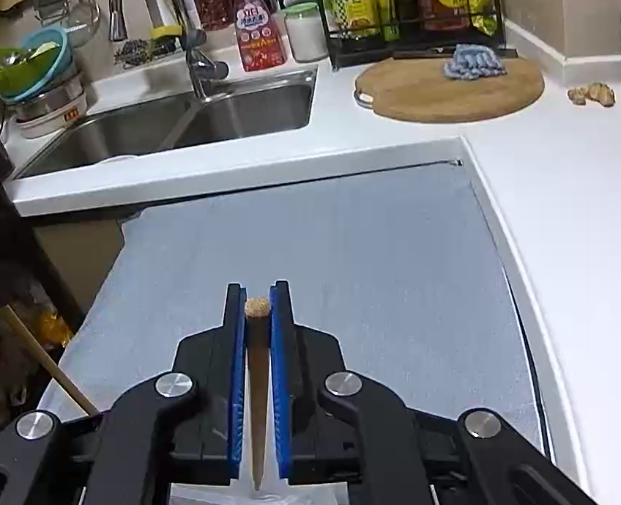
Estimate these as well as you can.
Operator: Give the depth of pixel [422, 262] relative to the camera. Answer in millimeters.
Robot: Around 486 millimeters
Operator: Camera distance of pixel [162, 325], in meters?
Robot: Around 0.491 meters
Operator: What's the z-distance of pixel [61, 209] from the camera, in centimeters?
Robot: Around 72.7 centimeters
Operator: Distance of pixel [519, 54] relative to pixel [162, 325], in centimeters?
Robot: Around 81.7 centimeters
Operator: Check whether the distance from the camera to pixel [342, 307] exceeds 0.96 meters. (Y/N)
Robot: N
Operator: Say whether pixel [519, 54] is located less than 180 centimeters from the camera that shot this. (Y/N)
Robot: Y
